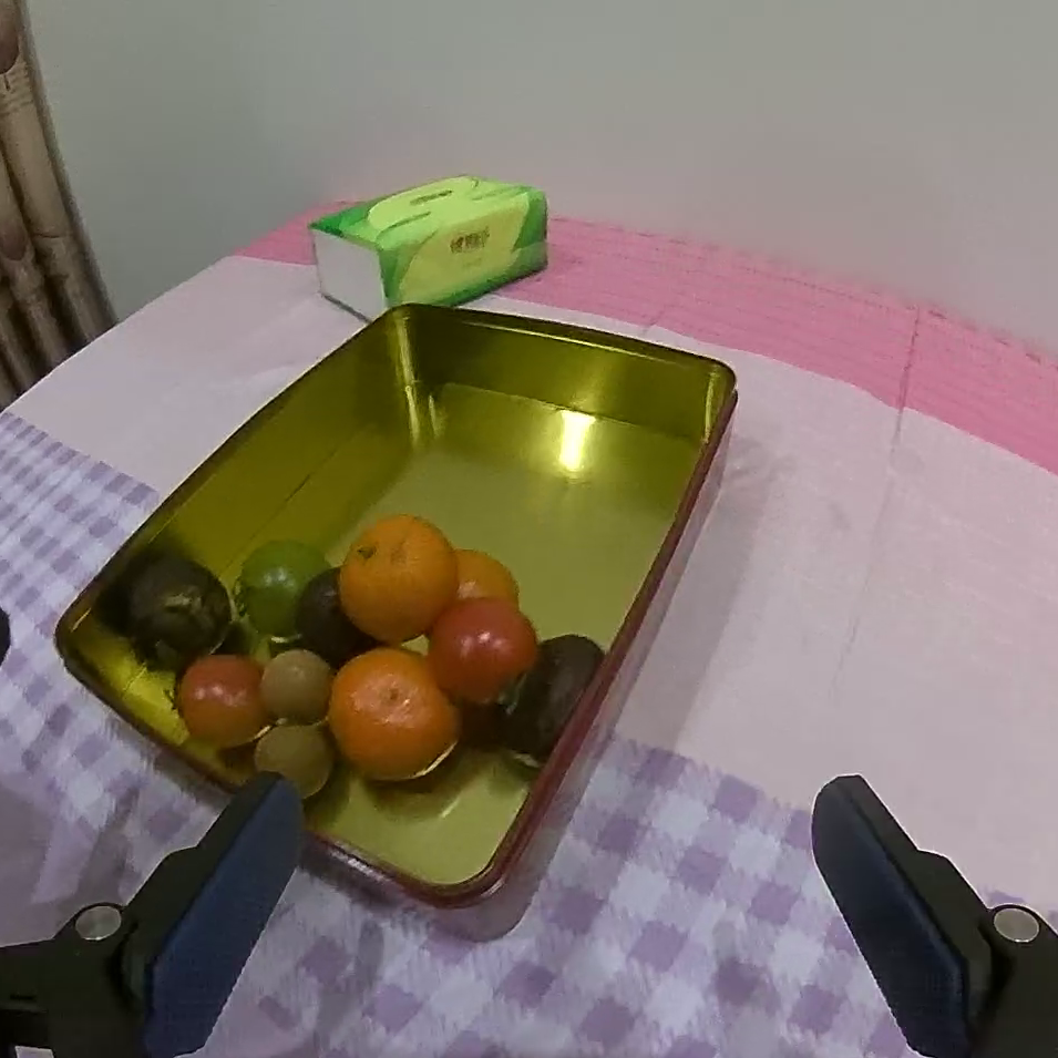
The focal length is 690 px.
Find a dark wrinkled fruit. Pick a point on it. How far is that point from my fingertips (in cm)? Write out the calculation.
Where the fingertips would meet: pixel (558, 775), depth ~ 12.9 cm
Dark wrinkled fruit: pixel (542, 701), depth ~ 19.0 cm
Forward = object depth - fingertip depth = 19.0 - 12.9 = 6.1 cm
Right of the fingertips ~ -0.4 cm
Down from the fingertips ~ -0.4 cm
Total distance = sqrt(forward**2 + right**2 + down**2) = sqrt(6.1**2 + (-0.4)**2 + (-0.4)**2) = 6.1 cm
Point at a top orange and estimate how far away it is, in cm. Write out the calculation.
Location: (400, 572)
Edges: (356, 625), (439, 530)
Span in pixels = sqrt((439 - 356)**2 + (625 - 530)**2) = 126 px
Actual span ~ 3.8 cm
Depth = focal length * actual span / span in pixels = 690 * 3.8 / 126 = 20.8 cm
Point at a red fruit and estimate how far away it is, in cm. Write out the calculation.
Location: (481, 642)
Edges: (438, 684), (518, 609)
Span in pixels = sqrt((518 - 438)**2 + (684 - 609)**2) = 110 px
Actual span ~ 3.2 cm
Depth = focal length * actual span / span in pixels = 690 * 3.2 / 110 = 20.1 cm
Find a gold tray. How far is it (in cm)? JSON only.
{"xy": [561, 451], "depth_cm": 31.2}
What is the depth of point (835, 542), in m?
0.27
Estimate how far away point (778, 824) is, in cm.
19.6
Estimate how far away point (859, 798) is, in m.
0.10
